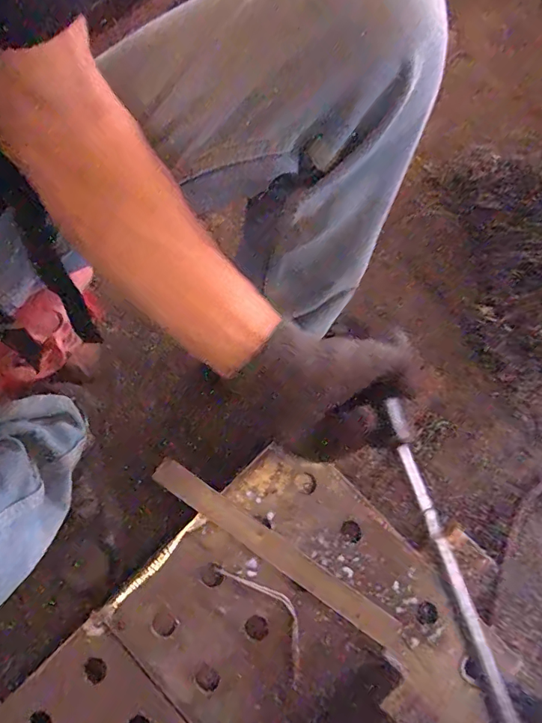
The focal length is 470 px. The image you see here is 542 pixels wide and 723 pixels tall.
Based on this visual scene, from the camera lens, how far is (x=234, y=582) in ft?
1.734

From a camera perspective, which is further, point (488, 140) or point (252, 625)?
point (252, 625)

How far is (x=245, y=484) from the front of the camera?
1.833 ft

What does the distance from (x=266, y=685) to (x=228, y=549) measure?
142mm

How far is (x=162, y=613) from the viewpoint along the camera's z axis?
520 millimetres

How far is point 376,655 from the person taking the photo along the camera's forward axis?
523mm

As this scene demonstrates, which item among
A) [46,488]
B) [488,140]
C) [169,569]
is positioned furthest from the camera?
[169,569]

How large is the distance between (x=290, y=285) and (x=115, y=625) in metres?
0.418

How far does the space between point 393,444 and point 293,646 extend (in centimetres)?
24.7

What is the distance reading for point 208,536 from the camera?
53.8 cm

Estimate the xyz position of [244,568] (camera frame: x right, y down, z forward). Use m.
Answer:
(-0.032, 0.235, 0.532)

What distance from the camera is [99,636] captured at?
0.503 metres

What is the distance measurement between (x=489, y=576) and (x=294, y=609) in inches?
9.01

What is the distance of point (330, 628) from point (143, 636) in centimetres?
20.7

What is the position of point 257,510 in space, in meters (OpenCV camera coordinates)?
(-0.017, 0.175, 0.550)

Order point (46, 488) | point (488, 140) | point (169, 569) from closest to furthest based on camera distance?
point (488, 140) < point (46, 488) < point (169, 569)

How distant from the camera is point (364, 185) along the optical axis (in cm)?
37.9

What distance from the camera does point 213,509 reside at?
0.544 metres

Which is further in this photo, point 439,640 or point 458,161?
point 439,640

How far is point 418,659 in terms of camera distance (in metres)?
0.527

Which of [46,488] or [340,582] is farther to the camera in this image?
[340,582]

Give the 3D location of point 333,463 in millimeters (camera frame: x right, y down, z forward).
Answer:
(71, 121, 566)

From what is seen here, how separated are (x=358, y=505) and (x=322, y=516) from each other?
0.044 m
